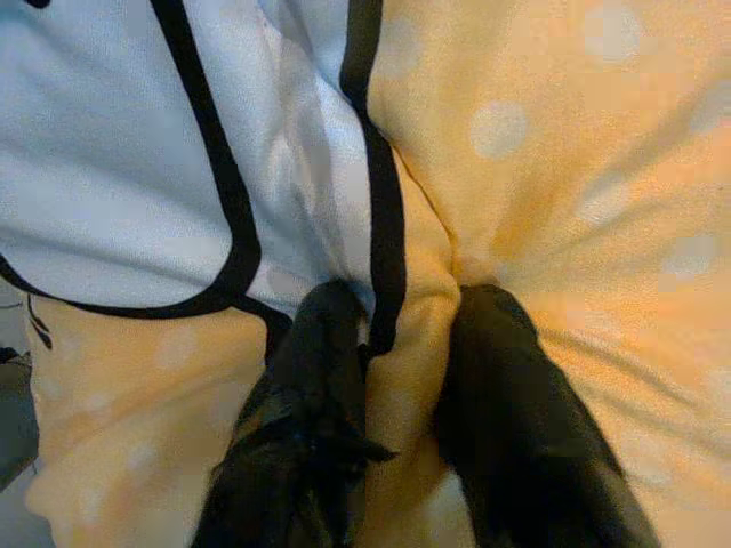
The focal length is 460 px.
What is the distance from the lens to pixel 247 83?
3.08 inches

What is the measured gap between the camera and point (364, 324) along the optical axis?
0.088m

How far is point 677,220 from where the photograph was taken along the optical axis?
0.085 meters

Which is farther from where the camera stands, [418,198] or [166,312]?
[166,312]

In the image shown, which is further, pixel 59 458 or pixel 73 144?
pixel 59 458

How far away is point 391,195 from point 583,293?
0.045 m

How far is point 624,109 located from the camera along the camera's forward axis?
7.8cm

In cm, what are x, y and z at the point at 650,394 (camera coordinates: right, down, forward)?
(5.8, 2.6, 9.5)

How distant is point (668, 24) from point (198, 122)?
0.265ft

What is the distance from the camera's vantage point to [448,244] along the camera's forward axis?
0.086 meters

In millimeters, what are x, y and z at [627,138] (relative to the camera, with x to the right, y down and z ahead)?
(45, -23, 79)

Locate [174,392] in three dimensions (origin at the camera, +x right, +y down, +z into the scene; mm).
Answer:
(-48, 30, 113)

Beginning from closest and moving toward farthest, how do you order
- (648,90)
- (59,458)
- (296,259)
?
(648,90), (296,259), (59,458)

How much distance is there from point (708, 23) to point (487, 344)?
62 mm

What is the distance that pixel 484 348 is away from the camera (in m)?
0.074

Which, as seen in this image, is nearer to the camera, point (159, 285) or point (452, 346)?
point (452, 346)

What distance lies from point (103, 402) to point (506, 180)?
114 millimetres

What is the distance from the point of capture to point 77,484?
118 millimetres

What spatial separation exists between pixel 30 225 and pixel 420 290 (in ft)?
0.280

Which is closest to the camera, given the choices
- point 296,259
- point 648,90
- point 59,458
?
point 648,90

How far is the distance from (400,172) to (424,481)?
0.056m

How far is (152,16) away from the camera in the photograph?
0.075 metres

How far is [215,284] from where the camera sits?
102mm
